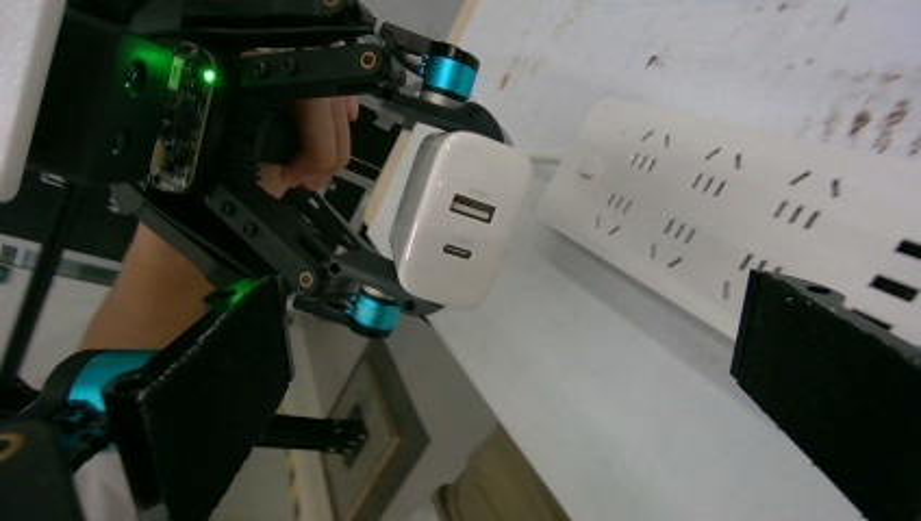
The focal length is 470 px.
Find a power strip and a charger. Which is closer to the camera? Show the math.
Power strip: at (737, 218), depth ≈ 20.7 cm
Charger: at (461, 218), depth ≈ 12.8 cm
Comparison: 12.8 < 20.7
Closer: charger
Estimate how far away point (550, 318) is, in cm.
31.4
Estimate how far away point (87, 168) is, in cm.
12.7
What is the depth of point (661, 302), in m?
0.254
